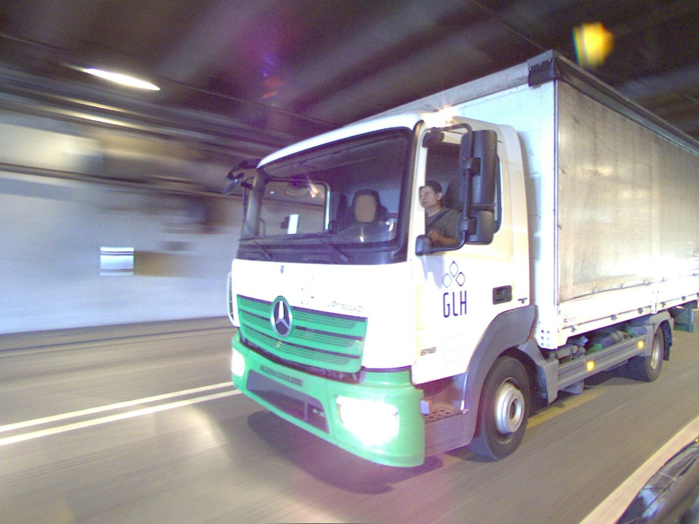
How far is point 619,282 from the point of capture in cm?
444

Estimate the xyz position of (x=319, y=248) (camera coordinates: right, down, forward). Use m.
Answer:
(-0.24, -0.10, 3.42)

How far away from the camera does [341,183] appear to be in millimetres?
4967

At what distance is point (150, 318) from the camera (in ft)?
29.9

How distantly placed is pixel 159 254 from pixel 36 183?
102 inches

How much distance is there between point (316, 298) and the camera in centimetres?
338

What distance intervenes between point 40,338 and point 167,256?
3.02m

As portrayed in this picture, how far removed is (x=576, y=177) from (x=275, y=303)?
9.09ft

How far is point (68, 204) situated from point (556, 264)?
8.47 m

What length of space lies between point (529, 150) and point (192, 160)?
7.17 m

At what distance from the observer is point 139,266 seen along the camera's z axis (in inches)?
353

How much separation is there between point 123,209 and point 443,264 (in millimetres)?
8022

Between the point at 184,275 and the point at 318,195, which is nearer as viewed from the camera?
the point at 318,195

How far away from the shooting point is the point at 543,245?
151 inches

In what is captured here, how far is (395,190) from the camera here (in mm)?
4774

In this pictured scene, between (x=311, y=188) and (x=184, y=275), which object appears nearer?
(x=311, y=188)

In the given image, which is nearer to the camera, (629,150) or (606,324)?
(629,150)

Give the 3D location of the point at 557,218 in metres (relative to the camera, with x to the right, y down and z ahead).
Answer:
(1.70, -0.35, 3.68)

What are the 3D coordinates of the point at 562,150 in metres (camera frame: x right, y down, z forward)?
(1.71, -0.86, 3.59)

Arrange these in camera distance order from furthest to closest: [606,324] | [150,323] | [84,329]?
[150,323]
[84,329]
[606,324]

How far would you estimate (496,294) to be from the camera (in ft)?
10.6

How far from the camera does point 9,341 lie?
6.63 metres

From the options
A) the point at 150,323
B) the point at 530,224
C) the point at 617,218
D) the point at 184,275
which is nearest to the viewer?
the point at 530,224
